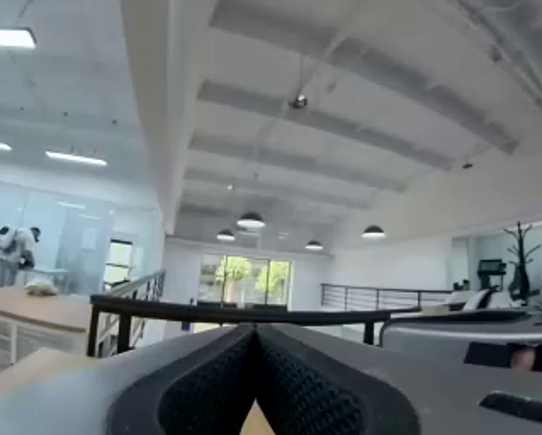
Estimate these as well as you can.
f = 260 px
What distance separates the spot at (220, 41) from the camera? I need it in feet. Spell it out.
Eight feet
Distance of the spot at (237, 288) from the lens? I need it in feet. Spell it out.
Twenty feet
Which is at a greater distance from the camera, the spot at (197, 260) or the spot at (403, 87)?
The spot at (197, 260)
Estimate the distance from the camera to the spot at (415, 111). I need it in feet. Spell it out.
Twelve feet
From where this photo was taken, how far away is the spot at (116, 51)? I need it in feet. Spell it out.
Eight feet
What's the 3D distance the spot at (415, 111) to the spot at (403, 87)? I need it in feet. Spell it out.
Three feet
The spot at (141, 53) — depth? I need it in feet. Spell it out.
Three feet
